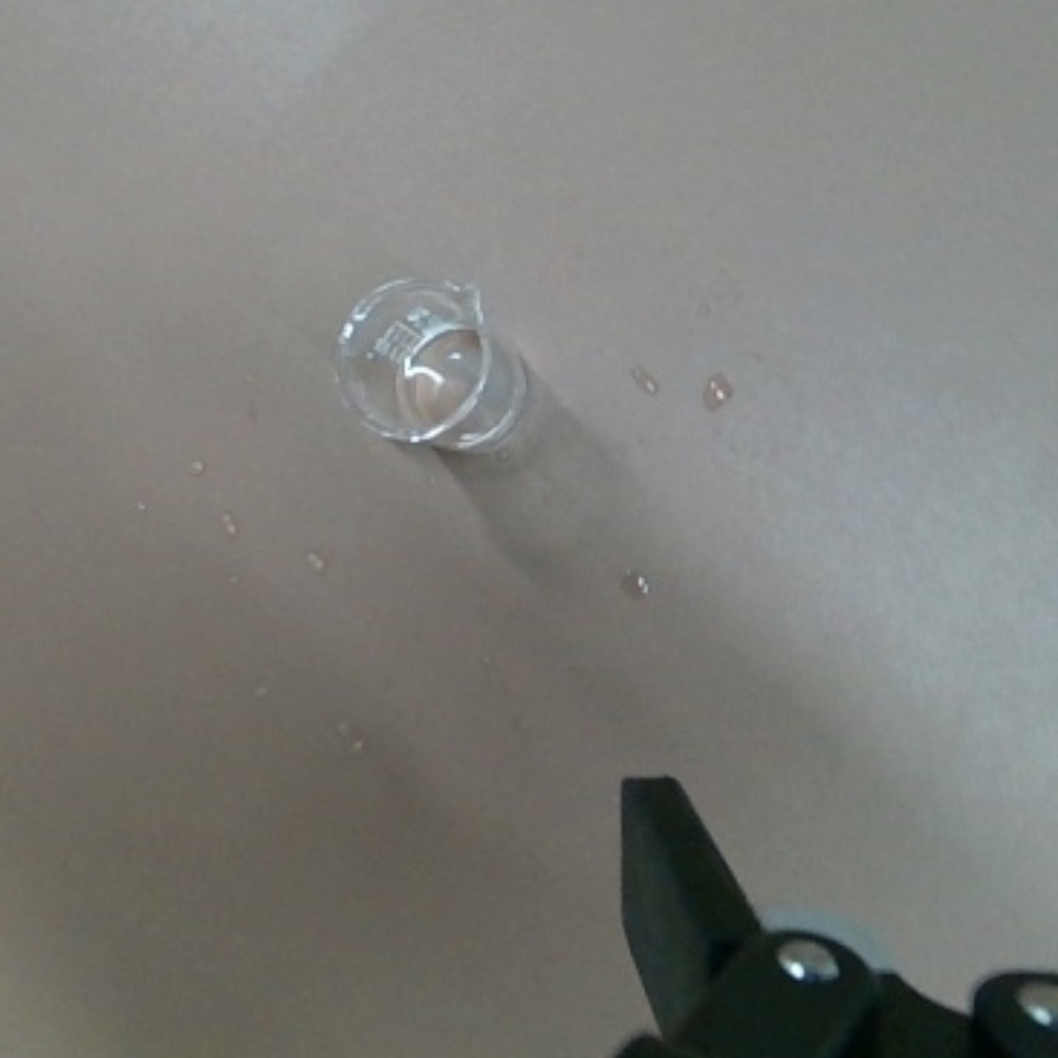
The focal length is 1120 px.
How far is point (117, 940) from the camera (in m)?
0.410
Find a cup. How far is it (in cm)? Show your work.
Location: (432, 383)
Edge pixels: (340, 350), (525, 377)
Apparent span = √((525 - 340)² + (377 - 350)²) = 187 px
Actual span ≈ 7.0 cm
Depth = focal length × actual span / apparent span = 1120 × 7.0 / 187 = 41.9 cm
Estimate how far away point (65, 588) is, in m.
0.442
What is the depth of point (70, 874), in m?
0.421
